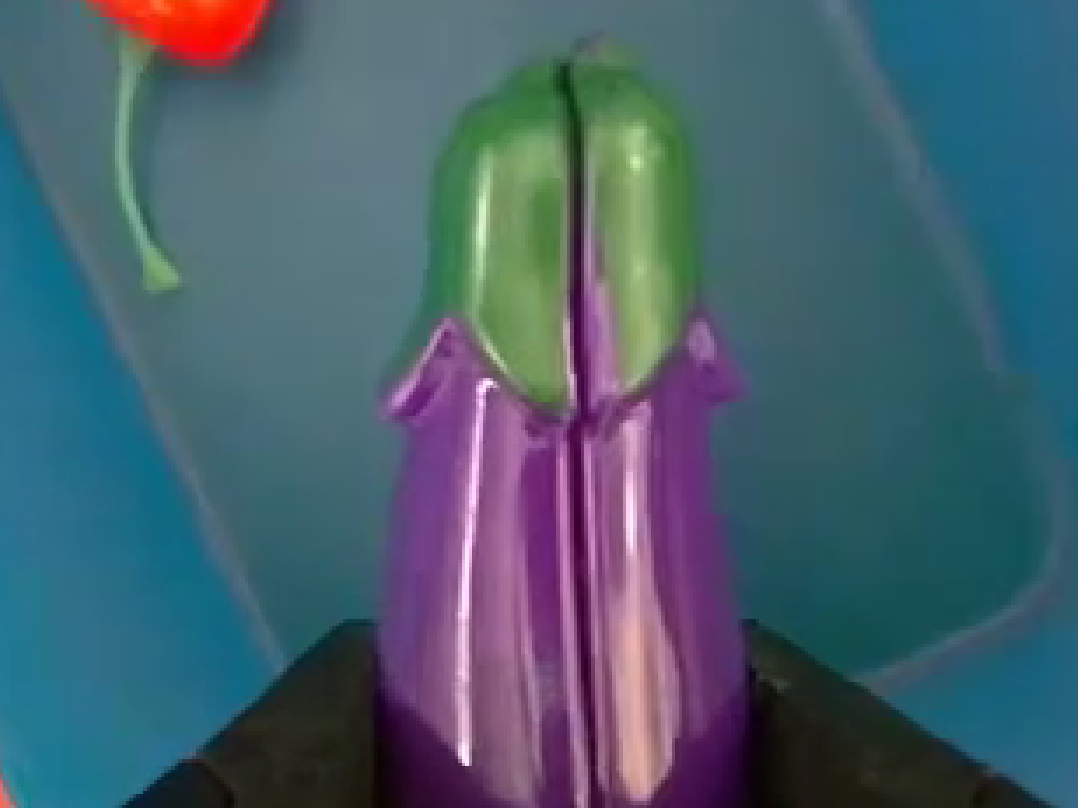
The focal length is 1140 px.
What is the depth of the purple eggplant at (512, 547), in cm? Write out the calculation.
Physical size ≈ 2.6 cm
Endpoints: (390, 547), (722, 547)
Size in the image = 722 − 390 = 332 px
Depth = focal length × physical size / size in the image = 1140 × 2.6 / 332 = 8.9 cm
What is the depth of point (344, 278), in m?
0.153
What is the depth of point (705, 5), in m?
0.147
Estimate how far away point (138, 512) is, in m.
0.139
